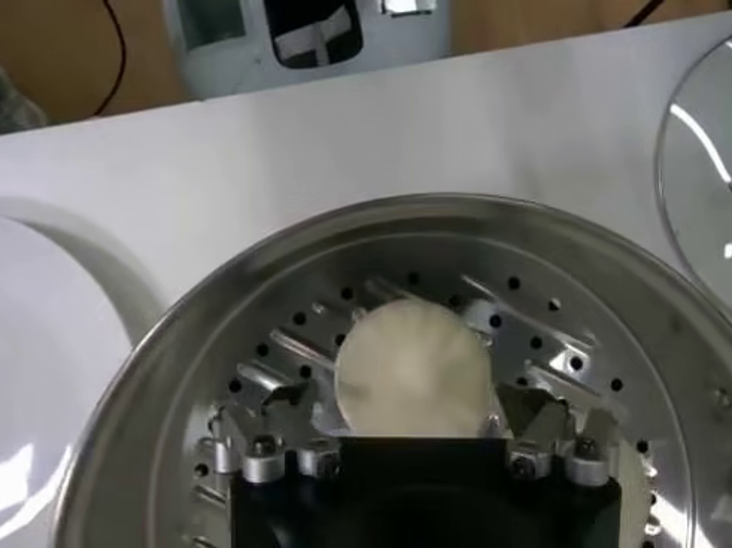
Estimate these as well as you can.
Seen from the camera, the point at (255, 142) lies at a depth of 41.2 centimetres.
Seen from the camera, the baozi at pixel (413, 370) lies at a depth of 24.0 centimetres.
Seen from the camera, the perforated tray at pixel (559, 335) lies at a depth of 25.5 centimetres.
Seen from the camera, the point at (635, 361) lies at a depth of 25.2 centimetres.
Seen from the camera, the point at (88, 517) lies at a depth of 19.7 centimetres.
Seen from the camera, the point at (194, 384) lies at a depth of 24.5 centimetres.
